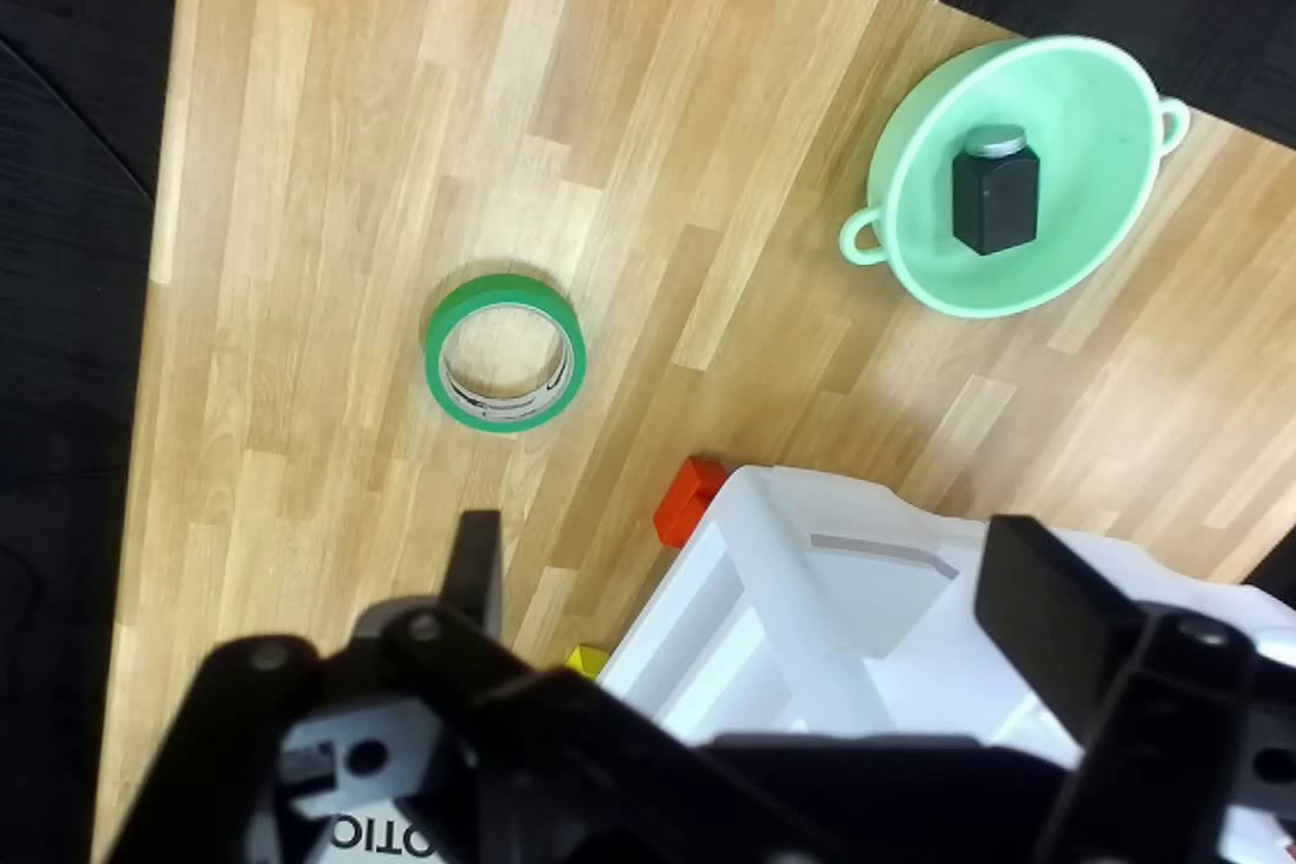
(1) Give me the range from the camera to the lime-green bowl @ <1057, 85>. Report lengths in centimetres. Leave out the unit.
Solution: 51.1
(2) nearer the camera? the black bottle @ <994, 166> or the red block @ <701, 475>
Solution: black bottle
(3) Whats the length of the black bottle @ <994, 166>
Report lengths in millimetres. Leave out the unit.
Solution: 72
